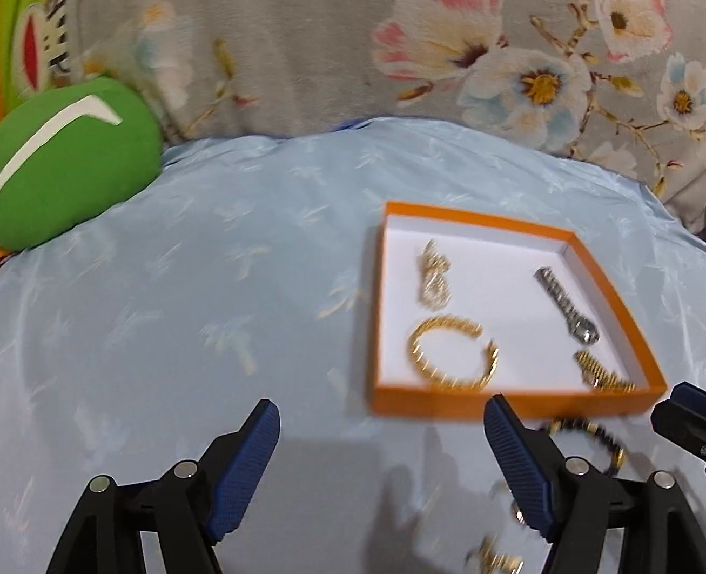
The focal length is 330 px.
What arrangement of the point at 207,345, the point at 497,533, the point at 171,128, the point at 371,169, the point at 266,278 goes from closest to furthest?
the point at 497,533 → the point at 207,345 → the point at 266,278 → the point at 371,169 → the point at 171,128

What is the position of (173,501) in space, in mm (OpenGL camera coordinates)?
(-43, -47, -56)

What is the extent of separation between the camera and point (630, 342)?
0.630 feet

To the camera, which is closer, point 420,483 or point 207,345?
point 420,483

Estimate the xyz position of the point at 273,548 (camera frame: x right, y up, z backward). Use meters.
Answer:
(-0.038, -0.115, -0.111)

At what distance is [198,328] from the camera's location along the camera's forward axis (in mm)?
214

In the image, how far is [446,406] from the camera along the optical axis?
0.16 meters

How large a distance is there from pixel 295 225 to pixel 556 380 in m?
0.27

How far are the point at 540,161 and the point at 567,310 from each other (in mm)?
306

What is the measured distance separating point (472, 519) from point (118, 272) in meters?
0.34

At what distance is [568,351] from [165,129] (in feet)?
2.08

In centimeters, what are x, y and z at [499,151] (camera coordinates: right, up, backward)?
(21.1, 20.4, -42.9)

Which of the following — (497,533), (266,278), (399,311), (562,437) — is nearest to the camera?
(497,533)

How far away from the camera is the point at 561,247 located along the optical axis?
308mm

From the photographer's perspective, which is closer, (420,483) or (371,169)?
(420,483)

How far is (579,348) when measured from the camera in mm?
211

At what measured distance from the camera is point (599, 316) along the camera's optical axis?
0.780 feet

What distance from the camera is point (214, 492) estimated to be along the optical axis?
0.206 feet

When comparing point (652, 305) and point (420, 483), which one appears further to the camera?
point (652, 305)

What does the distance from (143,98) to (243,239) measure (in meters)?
0.40

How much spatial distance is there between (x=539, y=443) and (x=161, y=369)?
0.21 meters

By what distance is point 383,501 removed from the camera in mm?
132

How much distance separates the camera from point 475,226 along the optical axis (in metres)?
0.31
